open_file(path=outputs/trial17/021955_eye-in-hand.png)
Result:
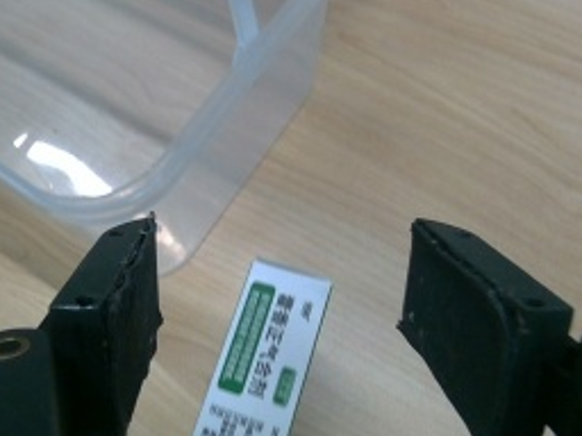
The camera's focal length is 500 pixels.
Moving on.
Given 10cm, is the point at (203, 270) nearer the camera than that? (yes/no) No.
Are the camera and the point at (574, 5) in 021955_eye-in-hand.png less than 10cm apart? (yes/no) No.
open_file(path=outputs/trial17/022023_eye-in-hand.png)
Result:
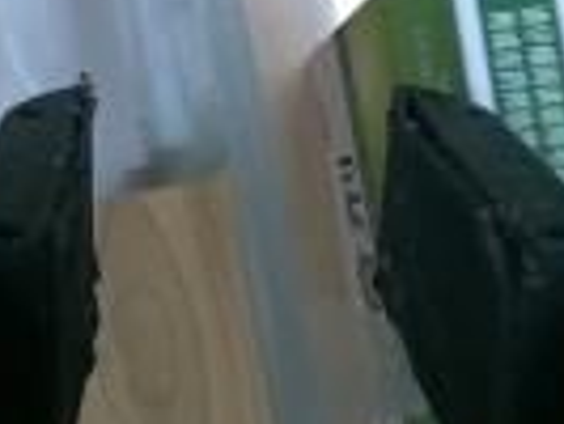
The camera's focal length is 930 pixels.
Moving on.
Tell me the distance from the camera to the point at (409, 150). 9.0cm.
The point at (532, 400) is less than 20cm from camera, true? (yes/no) Yes.
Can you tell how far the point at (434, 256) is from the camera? 8.6cm.
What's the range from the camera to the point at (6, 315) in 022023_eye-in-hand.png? 7.1cm.
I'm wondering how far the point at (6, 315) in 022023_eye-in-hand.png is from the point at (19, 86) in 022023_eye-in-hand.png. 7.0cm.
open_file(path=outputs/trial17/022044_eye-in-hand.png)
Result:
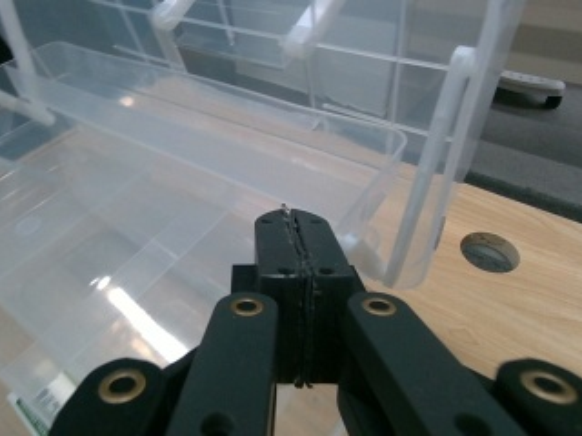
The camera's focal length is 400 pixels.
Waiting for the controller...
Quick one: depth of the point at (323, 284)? 8.3cm.
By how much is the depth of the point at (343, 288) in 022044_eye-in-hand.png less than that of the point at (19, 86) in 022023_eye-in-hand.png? 4.9cm.
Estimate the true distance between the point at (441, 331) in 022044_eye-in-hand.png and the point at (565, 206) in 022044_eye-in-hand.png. 119.4cm.
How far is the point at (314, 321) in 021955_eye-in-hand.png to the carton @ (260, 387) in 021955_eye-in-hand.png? 2.7cm.
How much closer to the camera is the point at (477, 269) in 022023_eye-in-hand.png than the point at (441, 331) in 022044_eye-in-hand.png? 24.9cm.
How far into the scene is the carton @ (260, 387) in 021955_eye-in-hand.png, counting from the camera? 15.0cm.
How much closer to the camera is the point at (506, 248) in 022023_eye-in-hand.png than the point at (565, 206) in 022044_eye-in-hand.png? 120.4cm.
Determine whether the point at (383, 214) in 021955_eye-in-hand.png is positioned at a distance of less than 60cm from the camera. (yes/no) Yes.
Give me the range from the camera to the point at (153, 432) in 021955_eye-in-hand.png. 22.6cm.
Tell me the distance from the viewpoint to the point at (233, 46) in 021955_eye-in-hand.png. 31.9cm.
